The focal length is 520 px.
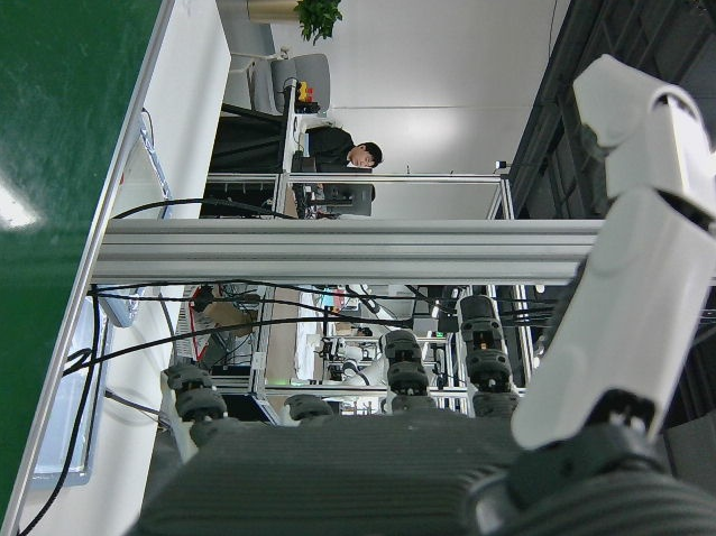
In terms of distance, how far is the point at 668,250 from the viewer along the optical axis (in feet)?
0.50

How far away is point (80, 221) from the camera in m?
0.35

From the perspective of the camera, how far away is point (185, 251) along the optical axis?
0.51 m

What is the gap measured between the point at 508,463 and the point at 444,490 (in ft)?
0.05

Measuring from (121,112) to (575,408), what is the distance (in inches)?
15.75

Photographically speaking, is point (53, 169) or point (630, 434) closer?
point (630, 434)

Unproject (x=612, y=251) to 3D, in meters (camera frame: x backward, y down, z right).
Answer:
(-0.163, -0.005, 0.080)

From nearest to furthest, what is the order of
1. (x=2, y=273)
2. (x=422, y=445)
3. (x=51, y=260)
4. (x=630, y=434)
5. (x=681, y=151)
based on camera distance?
(x=630, y=434) → (x=422, y=445) → (x=681, y=151) → (x=2, y=273) → (x=51, y=260)

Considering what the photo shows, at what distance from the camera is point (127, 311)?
78.9 cm

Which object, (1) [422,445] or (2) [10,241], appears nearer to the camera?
(1) [422,445]

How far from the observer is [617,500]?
2.97 inches

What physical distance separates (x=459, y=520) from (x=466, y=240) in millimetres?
413

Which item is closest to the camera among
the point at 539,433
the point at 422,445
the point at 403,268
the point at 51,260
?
the point at 539,433

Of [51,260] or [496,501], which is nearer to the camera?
[496,501]

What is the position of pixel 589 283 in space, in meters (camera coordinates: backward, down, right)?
(-0.163, 0.005, 0.073)

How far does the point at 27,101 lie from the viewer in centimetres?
28.6

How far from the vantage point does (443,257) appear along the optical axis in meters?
0.51

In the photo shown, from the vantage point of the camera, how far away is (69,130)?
32.9 centimetres

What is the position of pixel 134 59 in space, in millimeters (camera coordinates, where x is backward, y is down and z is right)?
(-425, -170, -182)

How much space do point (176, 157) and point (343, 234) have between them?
84.8cm

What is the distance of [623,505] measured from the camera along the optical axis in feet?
0.25

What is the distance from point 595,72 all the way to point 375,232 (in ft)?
1.04

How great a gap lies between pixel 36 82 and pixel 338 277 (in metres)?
0.29
